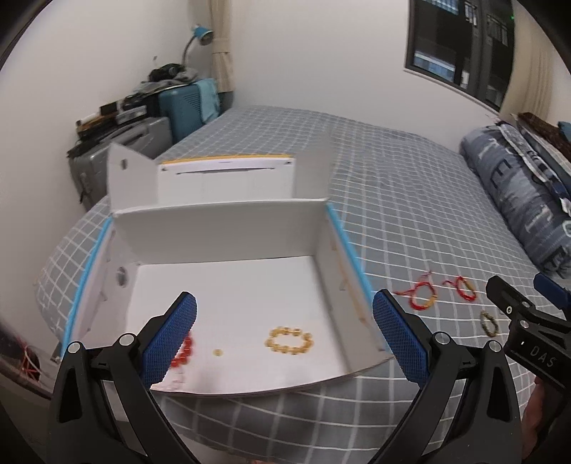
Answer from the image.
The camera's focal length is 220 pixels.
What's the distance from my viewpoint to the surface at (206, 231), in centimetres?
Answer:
31.6 cm
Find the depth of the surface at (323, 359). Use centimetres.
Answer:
25.7 cm
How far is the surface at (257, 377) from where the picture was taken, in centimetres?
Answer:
23.4 cm
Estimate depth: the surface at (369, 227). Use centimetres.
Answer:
47.9 cm
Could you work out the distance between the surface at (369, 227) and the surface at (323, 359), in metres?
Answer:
0.321 m
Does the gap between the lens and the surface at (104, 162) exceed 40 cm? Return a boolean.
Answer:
true
